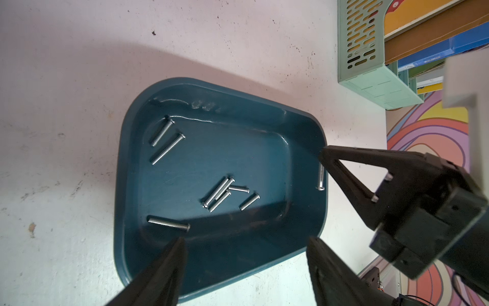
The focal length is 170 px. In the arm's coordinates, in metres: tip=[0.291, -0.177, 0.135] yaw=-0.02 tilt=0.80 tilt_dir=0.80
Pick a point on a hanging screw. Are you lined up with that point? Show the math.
Hanging screw: pixel (321, 176)
Where the gripper would land if it went straight down: (183, 206)
Offset right in the picture: about 0.176 m
Offset up in the picture: about 0.027 m
Picture right, in the arm's axes = (cos(yaw), sin(yaw)) = (cos(-0.02), sin(-0.02)) = (1.000, -0.020)
Picture up, in the arm's axes = (-sin(yaw), cos(yaw)) = (0.020, 1.000)
Move = offset right * picture right + offset up * picture up = 0.176 * (1.000, -0.020) + 0.027 * (0.020, 1.000) = (0.177, 0.023) m
New position = tip + move = (0.291, -0.177) + (0.177, 0.023) = (0.468, -0.154) m
Length of the move = sqrt(0.177^2 + 0.023^2) = 0.178 m
Lined up (within 0.02 m)? 0.178 >= 0.02, so no
